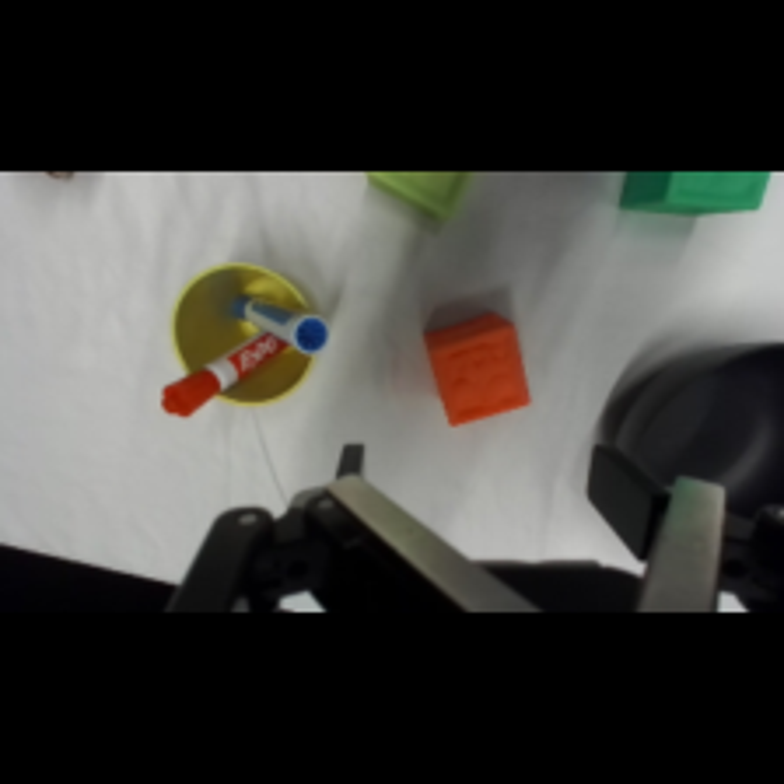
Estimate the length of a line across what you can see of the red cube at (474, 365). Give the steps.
Real size ≈ 5.6 cm
Edge pixels: (436, 377), (520, 352)
Apparent size = sqrt((520 - 436)^2 + (377 - 352)^2) = 88 px
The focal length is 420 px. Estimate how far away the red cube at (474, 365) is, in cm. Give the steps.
Depth = focal length * real size / apparent size = 420 * 5.6 / 88 = 26.7 cm
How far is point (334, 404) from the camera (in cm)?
33.3
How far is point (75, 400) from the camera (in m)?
0.329
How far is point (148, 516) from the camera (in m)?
0.364
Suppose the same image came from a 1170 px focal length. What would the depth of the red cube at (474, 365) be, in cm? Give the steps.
Depth = focal length * real size / apparent size = 1170 * 5.6 / 88 = 74.5 cm
